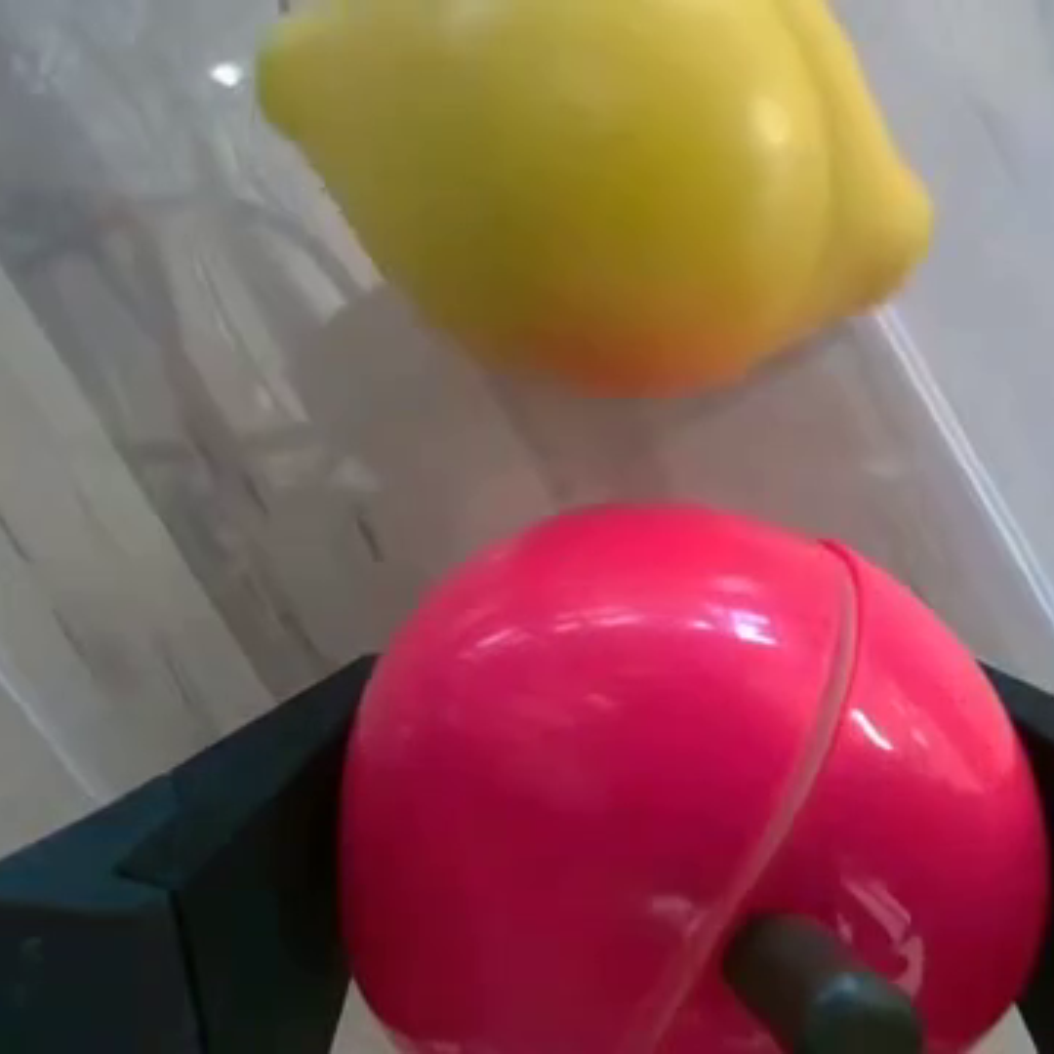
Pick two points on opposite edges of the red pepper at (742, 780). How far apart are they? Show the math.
Physical span ≈ 5.3 cm
Opposite edges: (344, 780), (1032, 780)
Apparent span = 1032 − 344 = 688 px
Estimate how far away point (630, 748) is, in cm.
6.5
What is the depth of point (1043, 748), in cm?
8.0
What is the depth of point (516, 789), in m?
0.066
